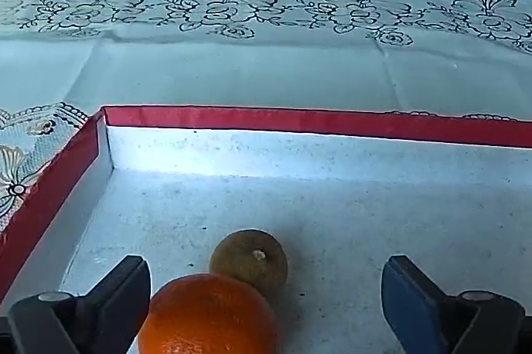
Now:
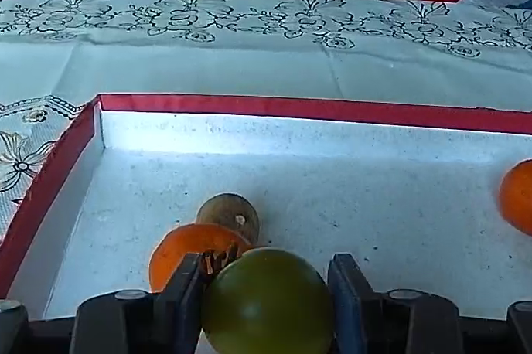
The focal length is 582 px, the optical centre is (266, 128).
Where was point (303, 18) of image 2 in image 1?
[355, 10]
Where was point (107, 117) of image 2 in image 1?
[114, 134]
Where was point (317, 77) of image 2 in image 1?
[369, 80]
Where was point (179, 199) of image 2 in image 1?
[195, 236]
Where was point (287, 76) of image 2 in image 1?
[334, 78]
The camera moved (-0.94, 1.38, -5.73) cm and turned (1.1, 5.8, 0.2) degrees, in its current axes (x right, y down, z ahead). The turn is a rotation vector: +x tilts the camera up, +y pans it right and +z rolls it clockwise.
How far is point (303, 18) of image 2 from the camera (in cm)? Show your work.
Match in image 1: (355, 10)
Lens distortion: small
Without the rotation = (355, 10) rotated by (-1.1, -5.8, -0.2) degrees = (295, 23)
Parallax in x = 295 − 303 = -8 px, too small to triangulate
Estimated depth ≈ 55.9 cm
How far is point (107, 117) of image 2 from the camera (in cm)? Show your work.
Match in image 1: (114, 134)
Lens distortion: small
Without the rotation = (114, 134) rotated by (-1.1, -5.8, -0.2) degrees = (49, 146)
Parallax in x = 49 − 107 = -58 px
Pixels from centre = 49 − 266 = -217 px
Depth = (focal length × move right − pixels from centre × move ahead) / parallax = (582 × (-0.94) − (-217) × (-5.73)) / (-58) = (-547.08 − 1243.41) / (-58) = -1790.49 / (-58) = 30.9 cm
